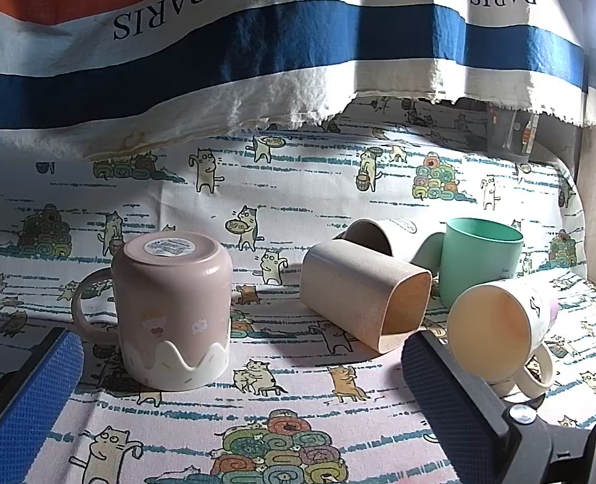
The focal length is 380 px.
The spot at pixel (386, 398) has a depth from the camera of 252 millimetres.
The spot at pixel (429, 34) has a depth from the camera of 357 millimetres.
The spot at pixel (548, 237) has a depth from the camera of 538 millimetres.
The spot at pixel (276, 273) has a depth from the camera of 431 millimetres.
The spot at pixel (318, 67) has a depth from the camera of 316 millimetres.
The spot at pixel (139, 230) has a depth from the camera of 409 millimetres.
